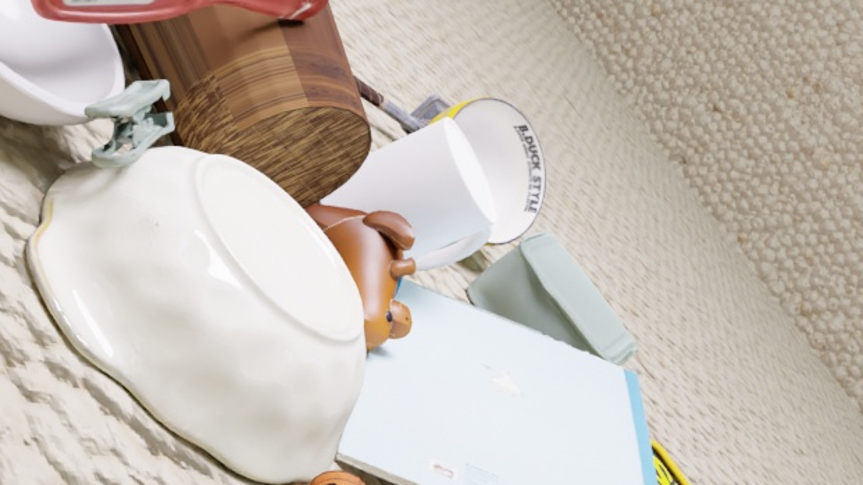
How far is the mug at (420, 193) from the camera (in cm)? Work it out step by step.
Opposite edges: (358, 210), (452, 119)
Physical span ≈ 8.5 cm
Span in pixels = √((452 − 358)² + (210 − 119)²) = 131 px
Focal length ≈ 1280 px
Distance from the camera = focal length × physical span ÷ span in pixels = 1280 × 8.5 ÷ 131 = 83.1 cm
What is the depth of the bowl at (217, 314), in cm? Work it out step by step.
Opposite edges: (54, 182), (345, 428)
Physical span ≈ 17.9 cm
Span in pixels = √((345 − 54)² + (428 − 182)²) = 381 px
Distance from the camera = focal length × physical span ÷ span in pixels = 1280 × 17.9 ÷ 381 = 60.1 cm
